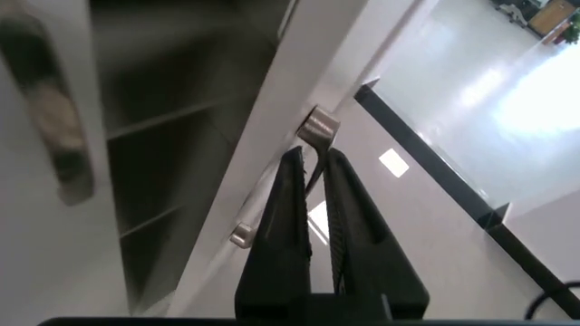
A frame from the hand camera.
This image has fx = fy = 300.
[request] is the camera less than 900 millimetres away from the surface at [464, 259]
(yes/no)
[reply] no
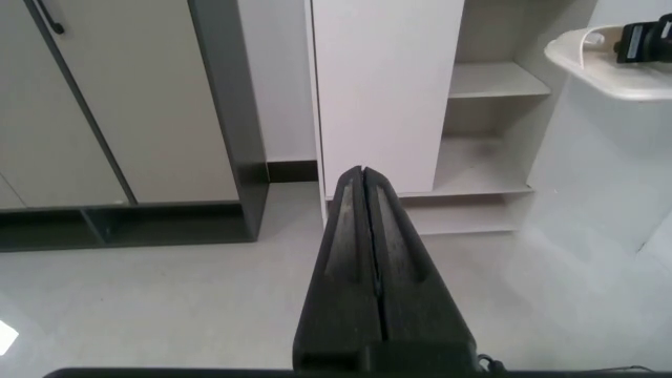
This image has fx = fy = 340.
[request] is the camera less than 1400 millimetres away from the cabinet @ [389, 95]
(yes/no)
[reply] yes
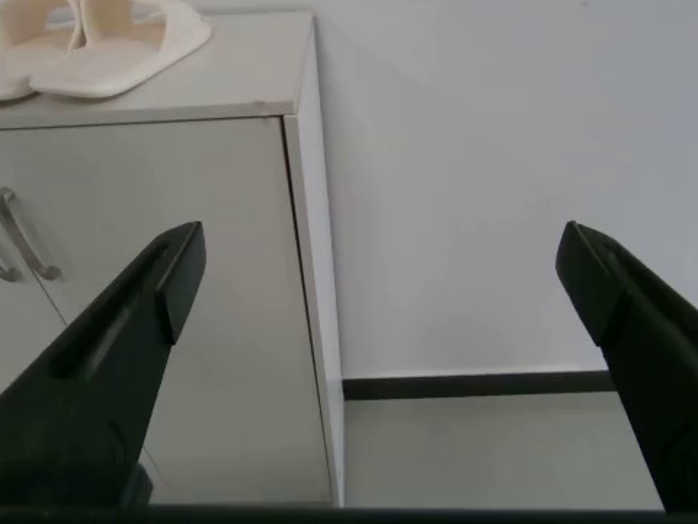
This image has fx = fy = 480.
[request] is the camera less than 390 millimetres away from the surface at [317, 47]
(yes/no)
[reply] no
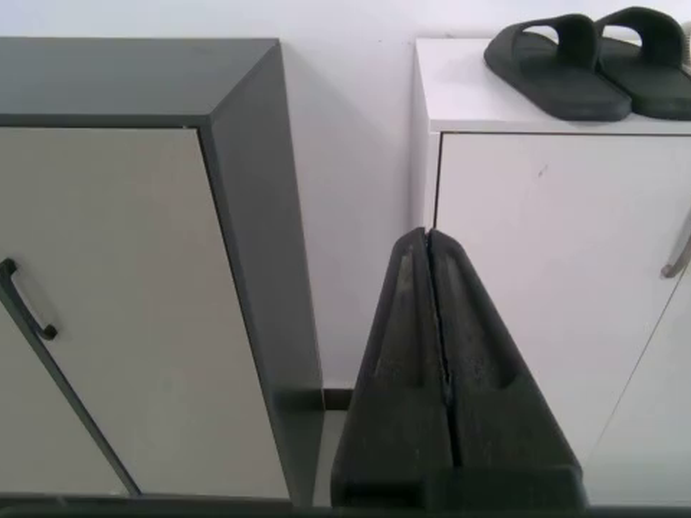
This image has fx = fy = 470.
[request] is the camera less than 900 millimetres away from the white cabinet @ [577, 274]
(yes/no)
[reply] yes
